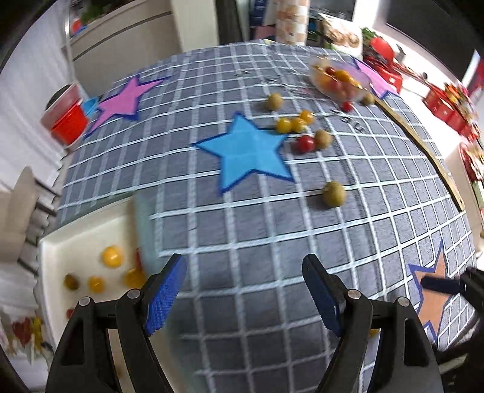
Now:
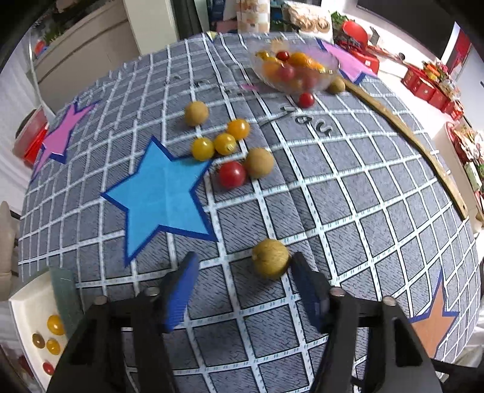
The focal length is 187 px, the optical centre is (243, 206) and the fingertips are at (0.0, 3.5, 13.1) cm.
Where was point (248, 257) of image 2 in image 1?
[318, 194]
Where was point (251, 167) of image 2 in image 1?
[319, 141]
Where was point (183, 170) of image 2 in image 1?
[267, 137]
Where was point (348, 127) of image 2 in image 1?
[374, 129]
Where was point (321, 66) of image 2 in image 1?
[359, 83]
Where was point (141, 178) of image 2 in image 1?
[233, 137]
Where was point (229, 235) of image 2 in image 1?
[304, 180]
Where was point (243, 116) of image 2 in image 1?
[306, 110]
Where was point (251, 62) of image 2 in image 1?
[310, 73]
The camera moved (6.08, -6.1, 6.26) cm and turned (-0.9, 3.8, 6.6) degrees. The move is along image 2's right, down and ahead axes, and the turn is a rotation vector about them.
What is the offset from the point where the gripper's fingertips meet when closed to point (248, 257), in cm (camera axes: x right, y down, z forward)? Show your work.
Same point in image 1: (318, 194)
Lens distortion: small
Corrected for the turn = (318, 194) rotated by (0.9, -3.8, -6.6) degrees = (302, 184)
Shift in y = 184 - 257 = -73 px
Pixels from centre = 184 - 206 = -22 px
Depth = (focal length · move down - pixels from centre · move ahead) / shift = (187 · (-6.1) - (-22) · 6.26) / (-73) = (-1140.7 - (-137.72)) / (-73) = -1002.98 / (-73) = 13.7 cm
Right of the camera ≈ 0.4 cm
Down from the camera ≈ 3.9 cm
Offset = (right, down, depth) - fingertips = (0.4, 3.9, 13.7) - (0.0, 3.5, 13.1) = (0.4, 0.4, 0.6) cm
Would closing now pinch that exact spot? maybe
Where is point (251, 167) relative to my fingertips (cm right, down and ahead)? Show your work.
Same point in image 1: (319, 141)
Lens distortion: too large to triangulate
Estimated depth ≈ 14.2 cm
Right of the camera = (x - centre x) · depth / focal length = (251 - 243) · 14.2 / 187 = 0.6 cm
Down from the camera = (y - centre y) · depth / focal length = (167 - 206) · 14.2 / 187 = -3.0 cm
Offset = (right, down, depth) - fingertips = (0.6, -3.0, 14.2) - (0.0, 3.5, 13.1) = (0.6, -6.5, 1.1) cm
Would closing now pinch that exact spot? no
